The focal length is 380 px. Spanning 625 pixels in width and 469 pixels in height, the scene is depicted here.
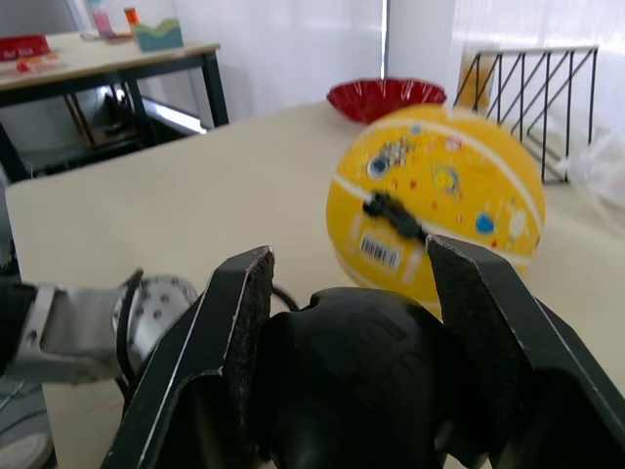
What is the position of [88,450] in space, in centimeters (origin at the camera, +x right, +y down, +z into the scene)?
(-16.2, 15.8, 27.6)

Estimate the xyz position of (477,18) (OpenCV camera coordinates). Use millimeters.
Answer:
(351, -454, 802)

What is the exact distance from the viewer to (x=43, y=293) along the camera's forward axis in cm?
24.7

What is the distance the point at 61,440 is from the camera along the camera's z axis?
284 mm

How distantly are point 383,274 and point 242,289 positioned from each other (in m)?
0.204

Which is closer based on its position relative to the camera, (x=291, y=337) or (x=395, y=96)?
(x=291, y=337)

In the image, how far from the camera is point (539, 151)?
0.574 metres

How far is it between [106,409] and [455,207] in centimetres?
30.0

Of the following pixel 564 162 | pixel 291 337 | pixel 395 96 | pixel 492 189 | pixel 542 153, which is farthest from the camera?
pixel 395 96

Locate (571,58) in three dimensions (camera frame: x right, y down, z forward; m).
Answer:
(0.357, -0.240, 0.519)

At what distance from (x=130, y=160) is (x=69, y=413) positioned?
534 mm

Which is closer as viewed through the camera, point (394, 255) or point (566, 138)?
point (394, 255)

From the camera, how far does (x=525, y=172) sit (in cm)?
25.4

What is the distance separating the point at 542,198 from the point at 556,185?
290mm

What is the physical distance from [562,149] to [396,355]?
2.115 ft

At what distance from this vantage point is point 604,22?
630mm

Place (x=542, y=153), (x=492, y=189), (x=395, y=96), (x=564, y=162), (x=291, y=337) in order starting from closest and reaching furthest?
(x=291, y=337), (x=492, y=189), (x=564, y=162), (x=542, y=153), (x=395, y=96)

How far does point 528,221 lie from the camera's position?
25.0 cm

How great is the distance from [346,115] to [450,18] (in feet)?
1.129

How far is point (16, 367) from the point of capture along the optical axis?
0.742 ft

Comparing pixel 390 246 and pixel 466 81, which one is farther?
pixel 466 81

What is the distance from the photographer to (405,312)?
7.7 centimetres

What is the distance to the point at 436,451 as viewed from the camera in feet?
0.201
